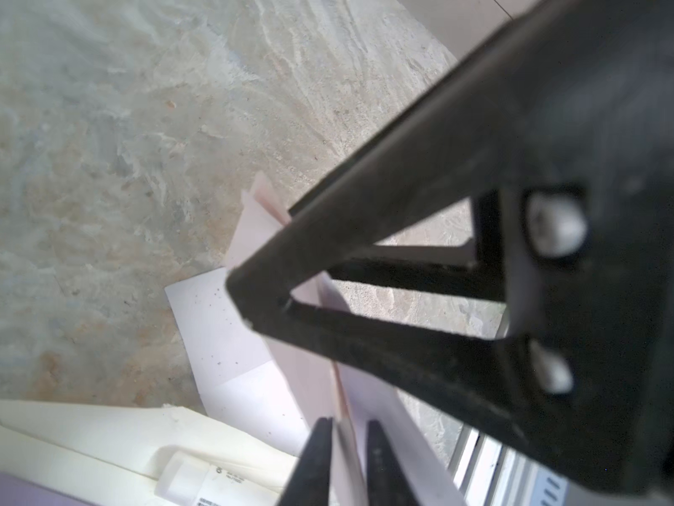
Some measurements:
Distance of the point at column 99, row 178 relative to the point at column 307, row 143, in mm? Answer in a sentence.
The distance of the point at column 307, row 143 from the point at column 99, row 178 is about 185 millimetres.

How far is the point at column 290, row 227 from me, looking through this camera, in mm? Answer in a sentence.
Measured from the camera, the point at column 290, row 227 is 56 millimetres away.

How much distance separates the camera from the point at column 99, row 178, in mm? Answer in a sentence.
The estimated depth of the point at column 99, row 178 from the camera is 247 millimetres.

So how far is the point at column 276, row 74 from the point at column 349, row 118, in mm? Answer in a sentence.
The distance from the point at column 276, row 74 to the point at column 349, row 118 is 89 millimetres.

Looking at this photo, what's the depth of the point at column 83, row 356, in mm? Answer in a sentence.
The point at column 83, row 356 lies at roughly 210 millimetres from the camera.

Which object lies further away from the lens, the point at column 276, row 74 or the point at column 194, row 161? Answer in a sentence.
Between the point at column 276, row 74 and the point at column 194, row 161, the more distant from the lens is the point at column 276, row 74.

